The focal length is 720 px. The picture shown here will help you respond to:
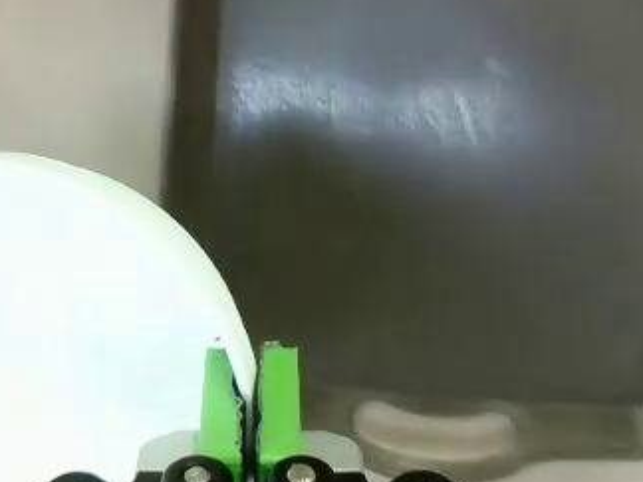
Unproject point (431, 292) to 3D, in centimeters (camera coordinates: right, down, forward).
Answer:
(5.4, 2.5, 35.0)

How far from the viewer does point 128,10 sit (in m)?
0.334

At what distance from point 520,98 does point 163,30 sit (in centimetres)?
17.2

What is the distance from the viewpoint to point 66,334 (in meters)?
0.160

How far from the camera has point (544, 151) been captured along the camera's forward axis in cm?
32.3

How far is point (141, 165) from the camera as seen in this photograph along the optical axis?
1.150ft

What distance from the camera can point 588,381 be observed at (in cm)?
34.5

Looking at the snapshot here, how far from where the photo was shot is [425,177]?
33.5 cm

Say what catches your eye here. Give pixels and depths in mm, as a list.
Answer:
- tray (469, 118): 324 mm

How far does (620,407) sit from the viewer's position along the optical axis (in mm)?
345

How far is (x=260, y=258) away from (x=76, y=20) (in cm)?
15.3

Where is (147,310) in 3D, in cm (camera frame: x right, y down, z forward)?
(-3.8, 1.6, 15.6)

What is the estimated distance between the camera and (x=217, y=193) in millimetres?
351

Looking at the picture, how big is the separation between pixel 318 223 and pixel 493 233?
0.275 feet

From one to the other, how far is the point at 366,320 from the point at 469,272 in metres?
0.056

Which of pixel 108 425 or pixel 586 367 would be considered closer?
pixel 108 425

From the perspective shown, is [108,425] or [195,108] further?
[195,108]
